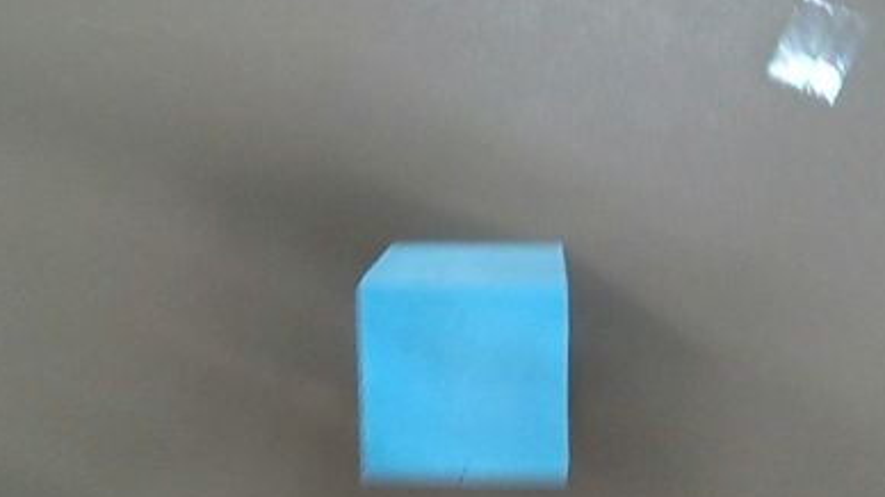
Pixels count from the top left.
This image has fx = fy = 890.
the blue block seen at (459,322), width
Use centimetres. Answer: 6.1
